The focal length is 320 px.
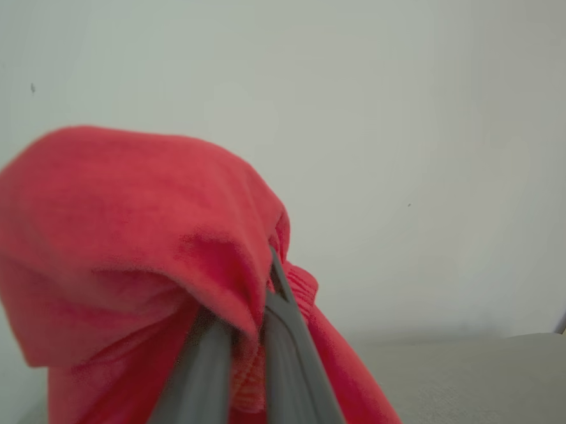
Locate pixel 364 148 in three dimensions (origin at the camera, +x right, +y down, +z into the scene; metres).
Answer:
(0.111, -0.089, 0.450)

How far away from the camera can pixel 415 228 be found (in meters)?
0.550

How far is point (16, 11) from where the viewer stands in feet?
0.848

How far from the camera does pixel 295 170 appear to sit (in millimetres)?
429

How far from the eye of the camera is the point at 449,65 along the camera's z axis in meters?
0.445

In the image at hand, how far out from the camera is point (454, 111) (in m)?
0.478

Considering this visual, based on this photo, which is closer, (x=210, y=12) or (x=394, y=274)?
(x=210, y=12)

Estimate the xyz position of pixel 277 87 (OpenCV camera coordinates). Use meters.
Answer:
(-0.007, -0.146, 0.375)

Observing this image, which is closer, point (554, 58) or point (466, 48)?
point (466, 48)

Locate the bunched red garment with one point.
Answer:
(120, 233)

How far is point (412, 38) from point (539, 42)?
0.790 ft

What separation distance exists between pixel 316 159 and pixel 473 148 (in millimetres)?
274

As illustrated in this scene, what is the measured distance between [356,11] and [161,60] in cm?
22.8

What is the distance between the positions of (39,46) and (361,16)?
1.126 ft

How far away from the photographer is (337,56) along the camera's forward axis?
1.268ft

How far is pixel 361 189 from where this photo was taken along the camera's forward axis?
47.7 centimetres

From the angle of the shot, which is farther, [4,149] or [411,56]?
[411,56]

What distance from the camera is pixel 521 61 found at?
0.489 m
